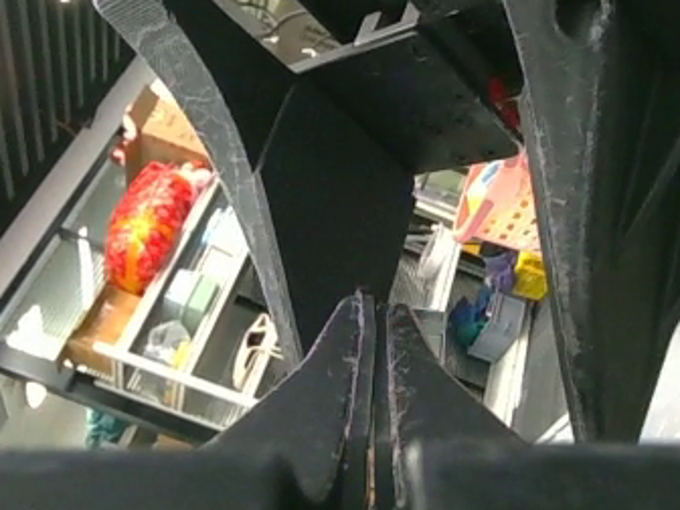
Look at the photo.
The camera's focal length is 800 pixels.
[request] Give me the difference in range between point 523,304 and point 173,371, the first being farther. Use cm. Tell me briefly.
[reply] Around 52.8 centimetres, I think.
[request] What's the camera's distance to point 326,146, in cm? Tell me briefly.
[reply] Around 20.9 centimetres.
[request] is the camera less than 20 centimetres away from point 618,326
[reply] Yes
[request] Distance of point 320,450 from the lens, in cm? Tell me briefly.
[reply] About 7.9 centimetres from the camera.
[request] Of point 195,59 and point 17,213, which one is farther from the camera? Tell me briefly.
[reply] Point 17,213 is the more distant one.
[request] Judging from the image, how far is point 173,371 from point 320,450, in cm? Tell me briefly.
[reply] roughly 327.7 centimetres
